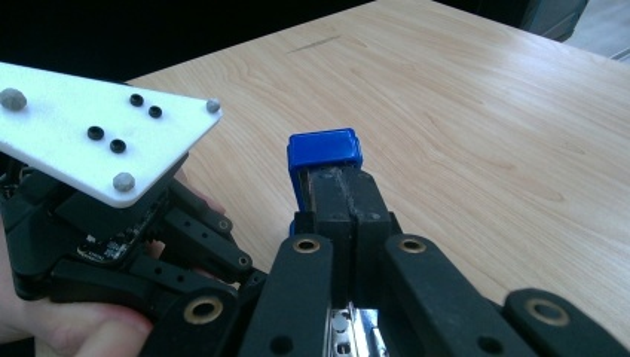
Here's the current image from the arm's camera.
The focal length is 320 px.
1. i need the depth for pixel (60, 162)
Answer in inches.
3.4 inches
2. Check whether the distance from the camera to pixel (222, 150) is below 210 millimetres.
no
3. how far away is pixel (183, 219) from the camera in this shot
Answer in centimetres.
15.8 centimetres
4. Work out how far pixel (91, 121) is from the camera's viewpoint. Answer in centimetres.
9.7 centimetres
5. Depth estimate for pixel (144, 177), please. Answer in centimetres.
9.6 centimetres
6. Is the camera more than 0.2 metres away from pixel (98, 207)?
no
